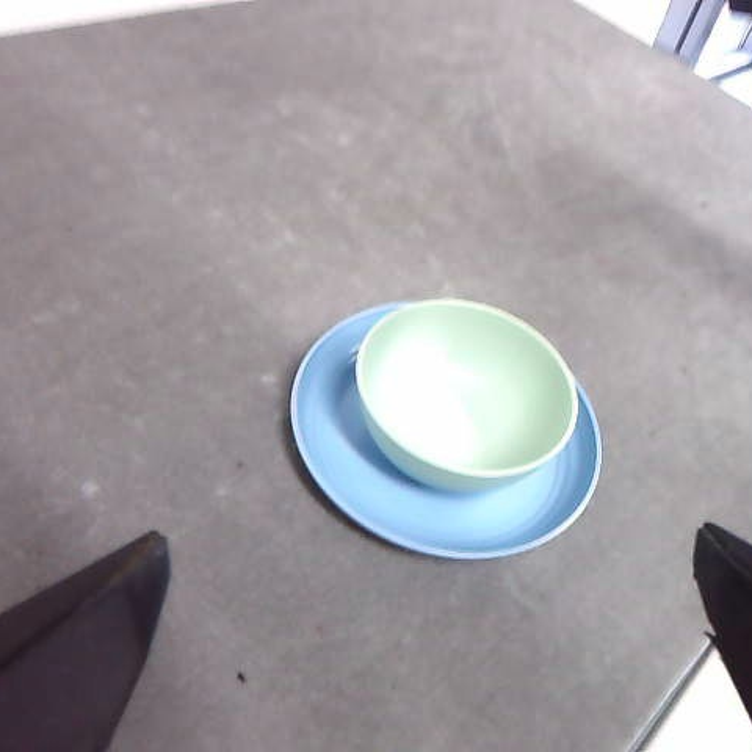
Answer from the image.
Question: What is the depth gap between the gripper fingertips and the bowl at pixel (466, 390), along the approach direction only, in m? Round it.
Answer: Around 0.35 meters to go.

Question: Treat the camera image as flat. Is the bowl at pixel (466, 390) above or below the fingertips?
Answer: In the camera image, the bowl at pixel (466, 390) is above the fingertips.

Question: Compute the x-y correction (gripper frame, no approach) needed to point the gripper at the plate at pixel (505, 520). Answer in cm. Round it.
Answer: Go 4 centimeters to the right and 16 centimeters down.

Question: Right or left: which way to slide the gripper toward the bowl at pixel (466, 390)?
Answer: Pretty sure it's right.

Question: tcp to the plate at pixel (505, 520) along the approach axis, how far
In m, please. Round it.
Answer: Close to 0.27 meters.

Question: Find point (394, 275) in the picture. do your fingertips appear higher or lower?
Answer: In the picture, the fingertips appear lower than point (394, 275).

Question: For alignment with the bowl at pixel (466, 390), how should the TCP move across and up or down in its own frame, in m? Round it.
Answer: To center the bowl at pixel (466, 390) on the tool axis, the gripper moves 0.02 meters to the right and 0.11 meters down.

